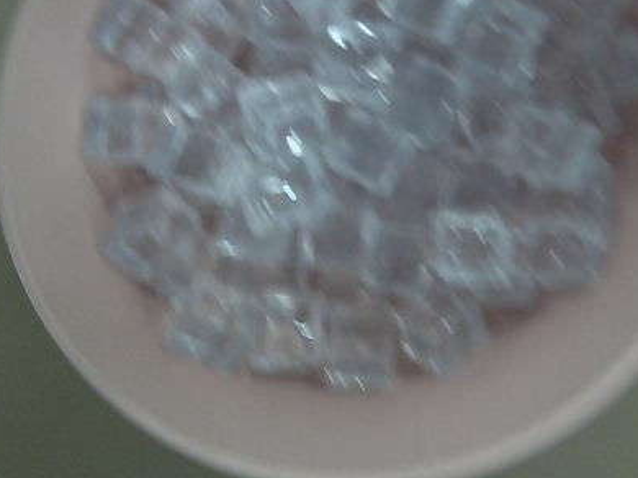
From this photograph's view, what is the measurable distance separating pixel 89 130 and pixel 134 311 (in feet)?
0.22

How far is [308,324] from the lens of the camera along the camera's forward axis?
27.6cm

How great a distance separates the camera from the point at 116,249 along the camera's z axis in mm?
276

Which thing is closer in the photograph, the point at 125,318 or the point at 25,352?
the point at 125,318

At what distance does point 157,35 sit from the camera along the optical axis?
266mm

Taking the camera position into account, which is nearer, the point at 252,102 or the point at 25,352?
the point at 252,102

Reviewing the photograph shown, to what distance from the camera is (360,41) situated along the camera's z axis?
0.856 feet

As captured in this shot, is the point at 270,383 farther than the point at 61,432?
No

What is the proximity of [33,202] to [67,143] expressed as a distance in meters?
0.02

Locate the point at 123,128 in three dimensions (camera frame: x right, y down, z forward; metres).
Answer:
(-0.069, -0.039, 0.272)

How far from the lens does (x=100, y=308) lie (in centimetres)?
27.1

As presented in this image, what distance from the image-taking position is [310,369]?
0.910ft

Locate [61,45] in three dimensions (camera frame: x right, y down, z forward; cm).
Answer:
(-9.1, -6.8, 27.2)

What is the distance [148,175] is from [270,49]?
0.205 feet

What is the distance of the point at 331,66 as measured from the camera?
0.864 feet

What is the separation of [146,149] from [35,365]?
121mm

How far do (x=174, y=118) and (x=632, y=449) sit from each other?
0.23 metres

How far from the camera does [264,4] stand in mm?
262

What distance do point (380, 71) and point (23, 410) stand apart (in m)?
0.21

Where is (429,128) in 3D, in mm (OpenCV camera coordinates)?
(39, -39, 263)

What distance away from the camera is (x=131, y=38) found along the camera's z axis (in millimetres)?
267
